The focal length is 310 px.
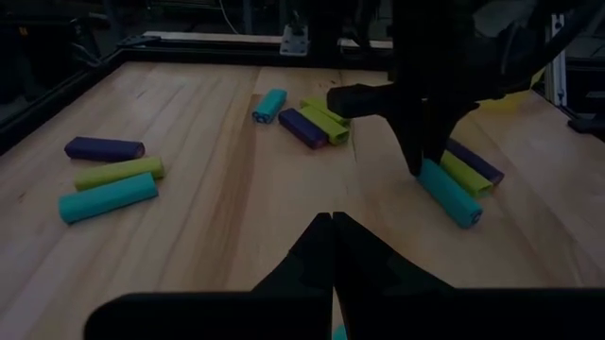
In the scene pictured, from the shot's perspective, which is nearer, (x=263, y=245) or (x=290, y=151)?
(x=263, y=245)

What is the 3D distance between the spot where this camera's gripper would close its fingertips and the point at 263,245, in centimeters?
15.2

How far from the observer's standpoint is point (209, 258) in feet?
0.78

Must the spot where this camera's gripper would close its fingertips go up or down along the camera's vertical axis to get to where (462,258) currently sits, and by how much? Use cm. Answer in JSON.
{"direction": "down", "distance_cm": 5.0}

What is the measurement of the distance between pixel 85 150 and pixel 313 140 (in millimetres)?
243

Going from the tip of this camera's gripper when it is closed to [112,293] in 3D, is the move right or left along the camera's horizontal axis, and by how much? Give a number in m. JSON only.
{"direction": "left", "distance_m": 0.145}

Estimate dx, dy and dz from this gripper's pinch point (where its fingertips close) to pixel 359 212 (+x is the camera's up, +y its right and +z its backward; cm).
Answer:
(-1.7, 4.1, -17.3)

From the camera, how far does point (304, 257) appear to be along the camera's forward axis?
0.230 feet

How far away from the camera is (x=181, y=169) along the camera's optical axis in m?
0.32

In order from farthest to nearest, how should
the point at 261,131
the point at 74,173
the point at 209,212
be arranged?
the point at 261,131, the point at 74,173, the point at 209,212

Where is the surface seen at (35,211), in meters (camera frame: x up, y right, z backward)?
(-0.034, -0.237, -0.267)

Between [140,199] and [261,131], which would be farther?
[261,131]

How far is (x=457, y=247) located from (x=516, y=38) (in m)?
0.16

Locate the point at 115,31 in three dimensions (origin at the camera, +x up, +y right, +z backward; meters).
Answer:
(1.314, -1.755, -2.818)

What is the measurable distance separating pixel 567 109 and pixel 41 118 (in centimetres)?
73.6

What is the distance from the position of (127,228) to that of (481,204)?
1.066 feet

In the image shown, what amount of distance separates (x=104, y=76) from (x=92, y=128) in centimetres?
16.8

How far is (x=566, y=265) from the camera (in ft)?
0.80

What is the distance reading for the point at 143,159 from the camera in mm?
307

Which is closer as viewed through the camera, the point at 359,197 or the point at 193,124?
the point at 359,197

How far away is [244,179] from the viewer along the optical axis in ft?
1.02

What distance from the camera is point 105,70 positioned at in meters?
0.49

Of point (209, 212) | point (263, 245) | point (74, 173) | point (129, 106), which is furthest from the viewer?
point (129, 106)

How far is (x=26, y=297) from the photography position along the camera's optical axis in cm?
20.7

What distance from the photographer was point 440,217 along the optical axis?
0.919ft

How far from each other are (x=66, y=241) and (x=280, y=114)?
0.25 metres

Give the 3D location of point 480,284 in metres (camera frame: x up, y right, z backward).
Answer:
(-0.085, 0.133, -0.229)
